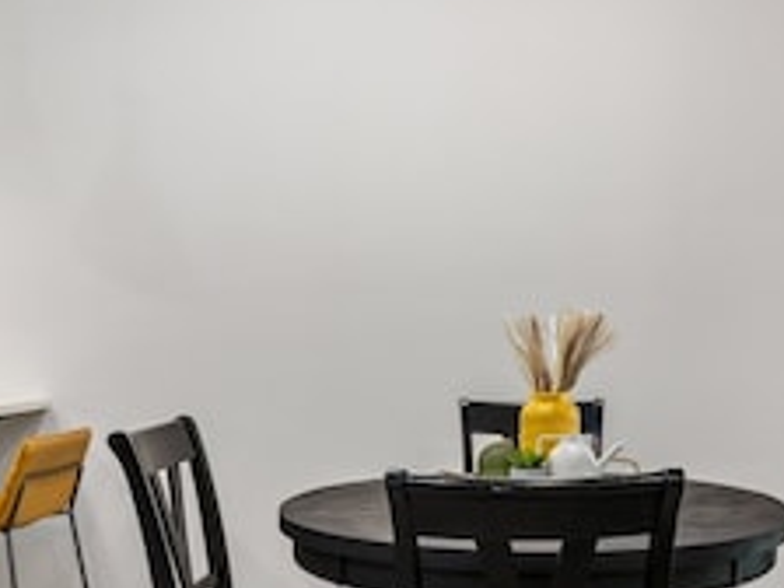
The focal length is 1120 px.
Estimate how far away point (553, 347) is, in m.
2.256
